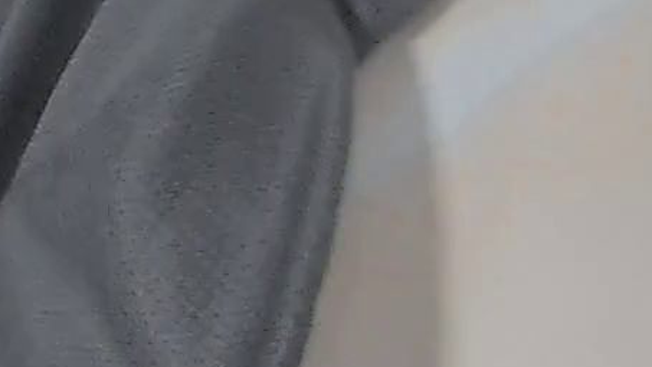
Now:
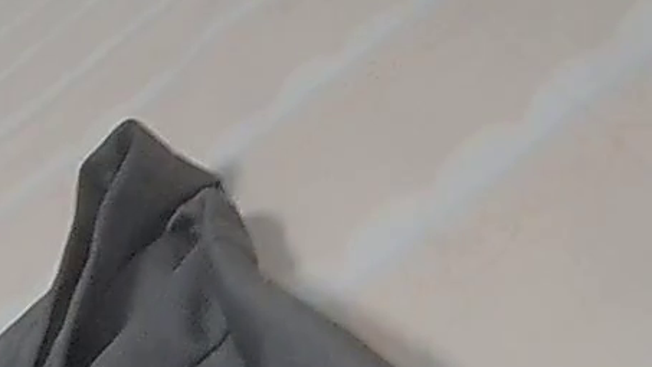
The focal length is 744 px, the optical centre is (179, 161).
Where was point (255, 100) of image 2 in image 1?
out of view
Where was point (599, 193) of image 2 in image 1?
out of view
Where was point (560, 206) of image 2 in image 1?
out of view
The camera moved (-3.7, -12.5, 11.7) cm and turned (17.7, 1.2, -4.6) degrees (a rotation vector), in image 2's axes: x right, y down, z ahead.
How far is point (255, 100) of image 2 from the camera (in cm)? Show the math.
Same point in image 1: out of view, so can't triangulate
Estimated depth ≈ 25.6 cm
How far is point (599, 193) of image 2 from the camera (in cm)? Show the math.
Same point in image 1: out of view, so can't triangulate
Estimated depth ≈ 14.6 cm
